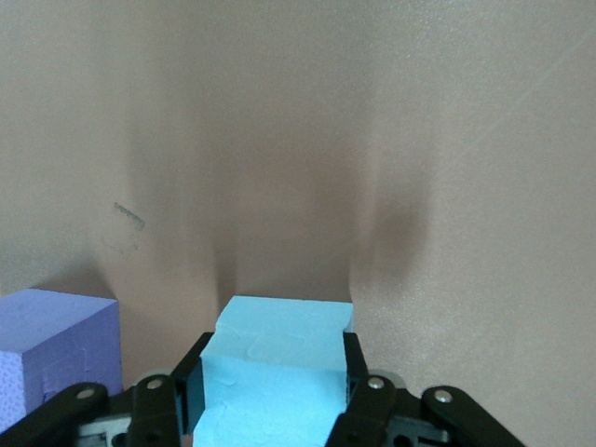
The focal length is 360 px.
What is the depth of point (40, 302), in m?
0.193
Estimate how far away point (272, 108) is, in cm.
16.7
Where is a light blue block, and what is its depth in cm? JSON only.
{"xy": [274, 356], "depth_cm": 13.2}
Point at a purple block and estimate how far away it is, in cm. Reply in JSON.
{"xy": [59, 337], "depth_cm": 16.3}
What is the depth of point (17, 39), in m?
0.182
